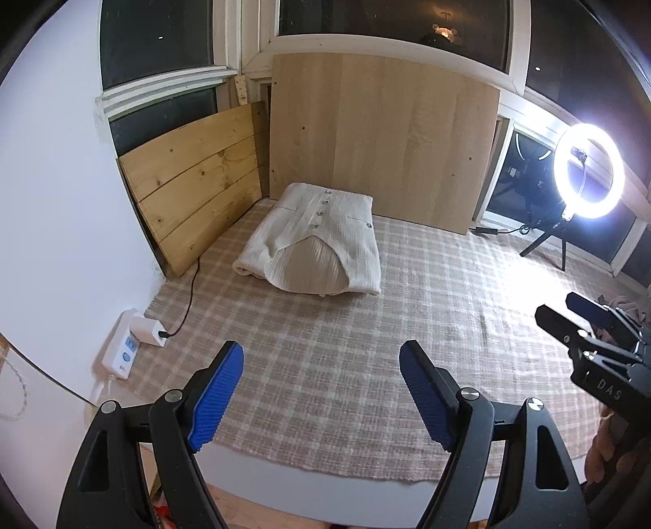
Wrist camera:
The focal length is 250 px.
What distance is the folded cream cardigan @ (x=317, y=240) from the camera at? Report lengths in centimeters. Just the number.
45.9
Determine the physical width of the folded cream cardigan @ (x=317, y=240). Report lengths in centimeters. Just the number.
23.9
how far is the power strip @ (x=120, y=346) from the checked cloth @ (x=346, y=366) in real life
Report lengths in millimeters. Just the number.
357
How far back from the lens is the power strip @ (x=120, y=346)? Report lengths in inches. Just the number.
11.2
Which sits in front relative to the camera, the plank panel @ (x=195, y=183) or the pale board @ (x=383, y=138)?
plank panel
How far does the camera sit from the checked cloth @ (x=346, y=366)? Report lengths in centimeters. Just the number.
34.6
